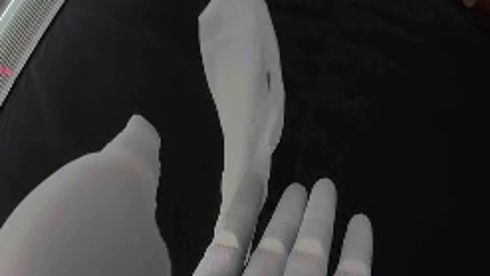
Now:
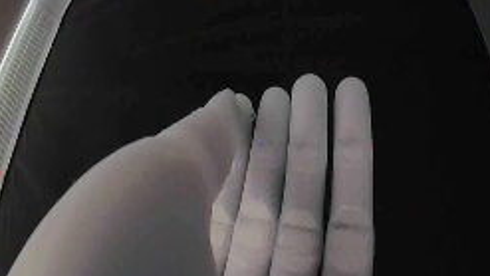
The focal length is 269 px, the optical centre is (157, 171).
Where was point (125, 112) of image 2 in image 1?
[150, 60]
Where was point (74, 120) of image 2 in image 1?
[97, 47]
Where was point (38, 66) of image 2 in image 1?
out of view
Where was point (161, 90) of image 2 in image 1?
[191, 52]
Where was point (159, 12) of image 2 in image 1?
out of view
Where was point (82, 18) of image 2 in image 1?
out of view
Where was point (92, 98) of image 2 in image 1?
[120, 32]
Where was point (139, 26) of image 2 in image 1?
out of view
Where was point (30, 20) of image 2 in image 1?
out of view
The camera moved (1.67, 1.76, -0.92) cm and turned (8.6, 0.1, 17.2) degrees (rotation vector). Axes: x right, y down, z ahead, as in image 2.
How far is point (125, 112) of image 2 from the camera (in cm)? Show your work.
Same point in image 1: (150, 60)
Lens distortion: too large to triangulate
Depth by eye ≈ 91.0 cm
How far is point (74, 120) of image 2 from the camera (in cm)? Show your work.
Same point in image 1: (97, 47)
Lens distortion: too large to triangulate
Depth by eye ≈ 107.5 cm
